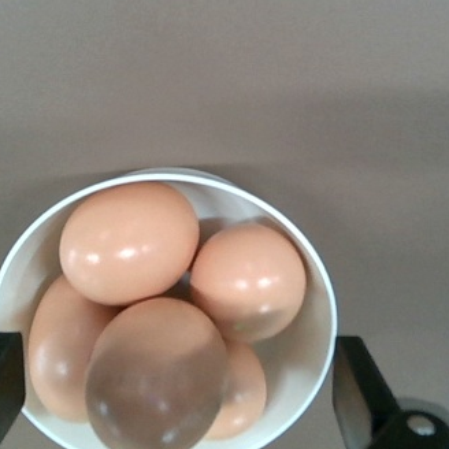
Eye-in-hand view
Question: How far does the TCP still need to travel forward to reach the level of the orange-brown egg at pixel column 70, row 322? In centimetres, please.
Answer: approx. 1.6 cm

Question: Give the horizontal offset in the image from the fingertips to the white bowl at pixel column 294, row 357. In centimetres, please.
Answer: right 3.9 cm

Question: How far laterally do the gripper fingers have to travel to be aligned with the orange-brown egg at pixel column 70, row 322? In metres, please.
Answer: left 0.039 m

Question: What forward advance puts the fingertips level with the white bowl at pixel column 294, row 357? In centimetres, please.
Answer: approx. 2.7 cm

